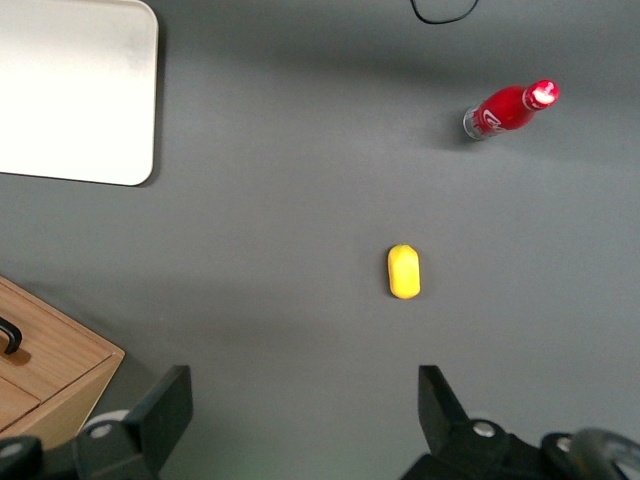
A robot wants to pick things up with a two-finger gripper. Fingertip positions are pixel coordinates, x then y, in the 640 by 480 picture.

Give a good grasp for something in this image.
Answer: [[514, 79], [536, 125]]

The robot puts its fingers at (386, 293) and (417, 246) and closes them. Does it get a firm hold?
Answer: Yes

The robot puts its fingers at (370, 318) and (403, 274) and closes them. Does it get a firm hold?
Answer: No

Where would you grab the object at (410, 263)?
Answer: [[380, 271], [422, 268]]

